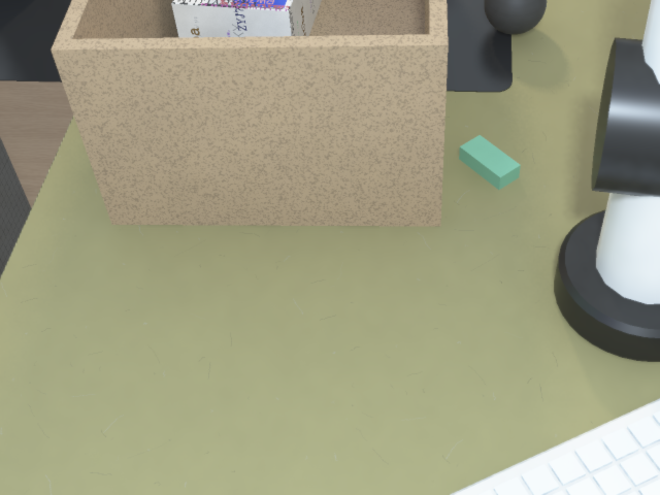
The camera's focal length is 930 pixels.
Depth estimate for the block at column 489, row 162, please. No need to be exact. Approx. 75 centimeters.
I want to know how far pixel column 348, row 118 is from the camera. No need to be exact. Approx. 64 centimeters.
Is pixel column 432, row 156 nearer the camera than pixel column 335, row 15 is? Yes.
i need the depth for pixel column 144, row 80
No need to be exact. Approx. 63 centimeters.
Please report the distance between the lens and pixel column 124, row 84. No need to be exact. Approx. 63 centimeters.
